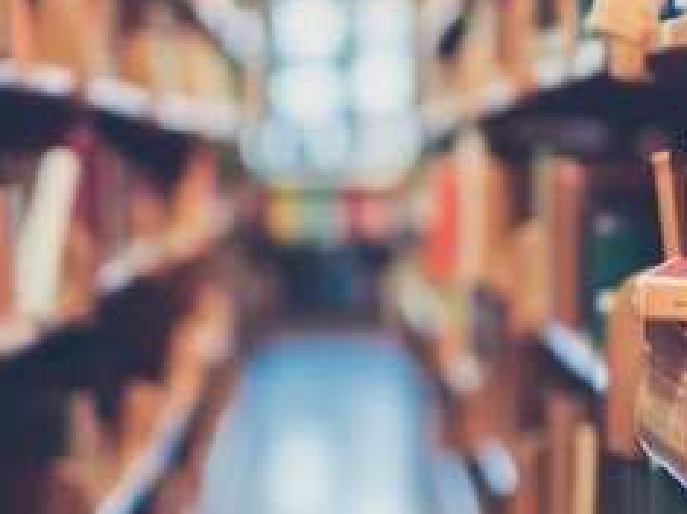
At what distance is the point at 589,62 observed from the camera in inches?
89.0

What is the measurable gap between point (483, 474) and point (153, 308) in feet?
3.88

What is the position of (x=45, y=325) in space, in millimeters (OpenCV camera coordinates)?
(-513, 118, 2746)

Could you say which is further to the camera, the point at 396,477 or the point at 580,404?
the point at 396,477

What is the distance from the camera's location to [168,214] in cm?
505

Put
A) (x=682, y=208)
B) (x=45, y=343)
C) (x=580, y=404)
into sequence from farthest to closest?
(x=45, y=343) > (x=580, y=404) > (x=682, y=208)

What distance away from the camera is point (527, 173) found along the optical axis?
385cm

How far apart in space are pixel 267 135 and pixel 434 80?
4886mm

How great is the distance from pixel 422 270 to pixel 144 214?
2.99m

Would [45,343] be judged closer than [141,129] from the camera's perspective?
Yes

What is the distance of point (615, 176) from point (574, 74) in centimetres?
31

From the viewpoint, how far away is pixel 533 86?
2.95 meters

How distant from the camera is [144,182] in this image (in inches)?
173

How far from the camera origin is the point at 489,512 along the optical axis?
3949mm

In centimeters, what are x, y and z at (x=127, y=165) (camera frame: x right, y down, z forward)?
(-54, -23, 394)

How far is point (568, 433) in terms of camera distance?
2.77 metres

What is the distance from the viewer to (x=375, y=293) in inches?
439

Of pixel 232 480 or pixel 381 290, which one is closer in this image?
pixel 232 480

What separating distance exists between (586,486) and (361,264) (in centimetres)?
871

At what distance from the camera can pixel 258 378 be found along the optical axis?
8566mm

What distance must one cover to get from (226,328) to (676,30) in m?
5.46

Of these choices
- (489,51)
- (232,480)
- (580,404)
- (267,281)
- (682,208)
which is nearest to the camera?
(682,208)

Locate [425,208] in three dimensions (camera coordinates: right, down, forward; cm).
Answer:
(37, -22, 714)
